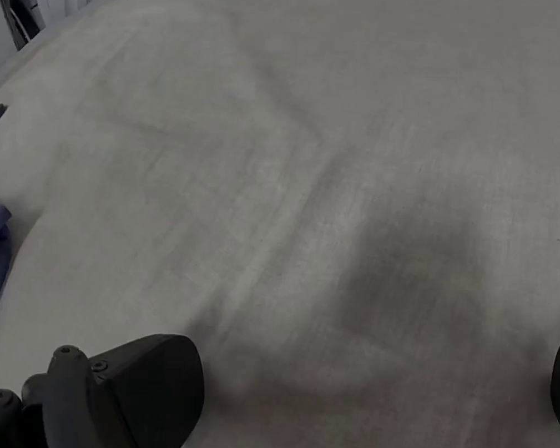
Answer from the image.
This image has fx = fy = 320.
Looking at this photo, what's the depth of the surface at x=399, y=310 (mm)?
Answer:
It's roughly 91 mm from the lens.
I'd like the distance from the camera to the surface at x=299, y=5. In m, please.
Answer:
The camera is 0.254 m from the surface at x=299, y=5.
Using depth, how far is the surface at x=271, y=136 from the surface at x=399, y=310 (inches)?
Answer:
Best guess: 3.9 in.
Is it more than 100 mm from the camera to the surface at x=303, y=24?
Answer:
yes
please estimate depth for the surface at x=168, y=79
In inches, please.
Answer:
It's 8.2 in away.
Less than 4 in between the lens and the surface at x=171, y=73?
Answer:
no
